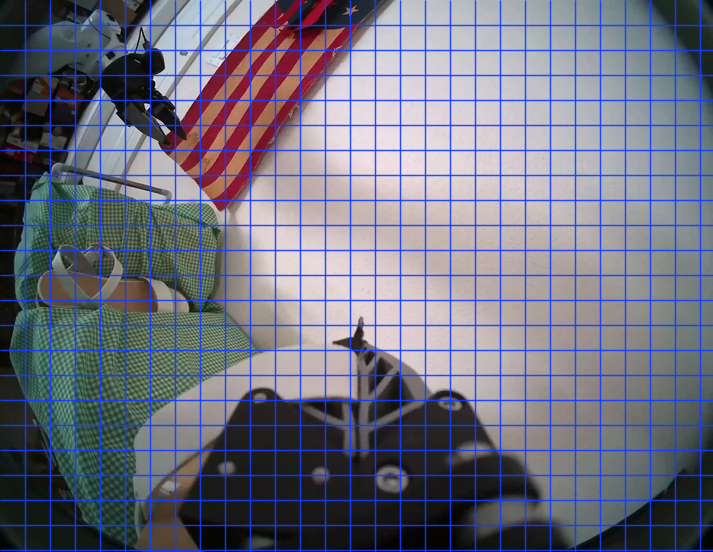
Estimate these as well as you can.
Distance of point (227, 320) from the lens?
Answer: About 20.2 inches from the camera.
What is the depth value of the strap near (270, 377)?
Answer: The camera is 3.8 inches from the strap near (270, 377).
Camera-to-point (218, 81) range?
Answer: Close to 25.2 inches.
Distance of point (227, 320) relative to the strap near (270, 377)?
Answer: About 18.6 inches.
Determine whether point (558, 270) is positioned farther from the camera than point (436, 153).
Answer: No
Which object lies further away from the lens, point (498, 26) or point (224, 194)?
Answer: The more distant is point (224, 194).
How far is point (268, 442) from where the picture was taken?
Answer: That's 2.4 inches.
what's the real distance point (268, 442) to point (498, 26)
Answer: My estimate is 25.6 inches.
